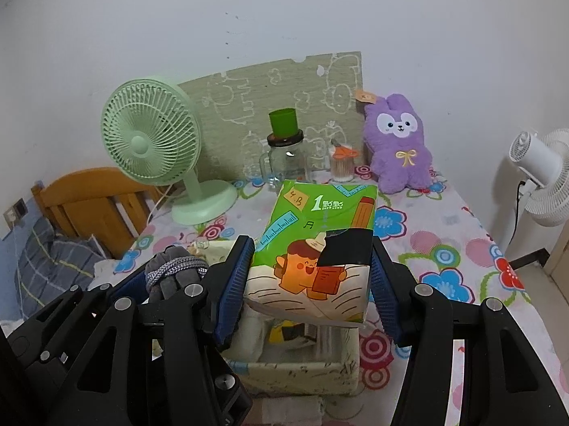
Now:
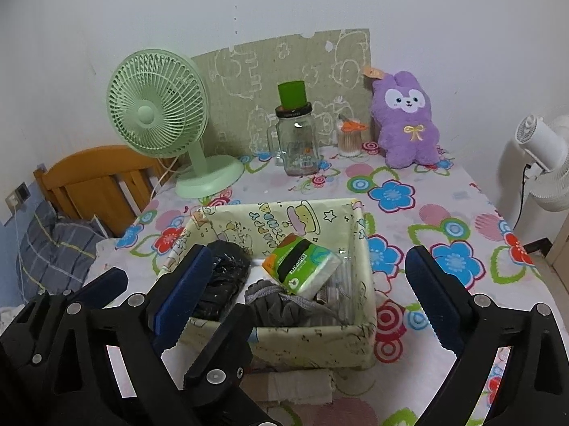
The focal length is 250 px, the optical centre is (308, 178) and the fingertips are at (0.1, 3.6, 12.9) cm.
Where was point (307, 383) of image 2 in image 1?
[298, 408]
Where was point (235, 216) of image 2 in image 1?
[228, 250]
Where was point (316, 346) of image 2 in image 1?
[303, 380]
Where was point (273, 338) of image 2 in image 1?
[263, 371]
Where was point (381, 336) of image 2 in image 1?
[369, 364]
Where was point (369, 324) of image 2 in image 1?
[351, 362]
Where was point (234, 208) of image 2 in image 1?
[227, 243]
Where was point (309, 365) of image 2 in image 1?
[299, 393]
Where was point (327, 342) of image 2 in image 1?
[313, 377]
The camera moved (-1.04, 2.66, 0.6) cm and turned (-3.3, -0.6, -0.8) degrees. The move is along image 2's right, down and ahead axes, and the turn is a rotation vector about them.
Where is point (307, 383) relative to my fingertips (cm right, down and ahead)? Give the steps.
Match in image 1: (298, 408)
Lens distortion: too large to triangulate
Depth ≈ 17.5 cm
Right of the camera ≈ -0.1 cm
Down from the camera ≈ 19.2 cm
Offset = (right, down, depth) - fingertips = (-0.1, 19.2, 17.5) - (0.1, 3.6, 12.9) = (-0.2, 15.6, 4.6) cm
Between the fingers? no
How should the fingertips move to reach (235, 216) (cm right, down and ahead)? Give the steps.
Match in image 1: (228, 250)
Lens distortion: too large to triangulate
Depth ≈ 28.6 cm
Right of the camera ≈ -8.7 cm
Down from the camera ≈ 4.4 cm
Offset = (right, down, depth) - fingertips = (-8.7, 4.4, 28.6) - (0.1, 3.6, 12.9) = (-8.8, 0.8, 15.7) cm
Between the fingers? no
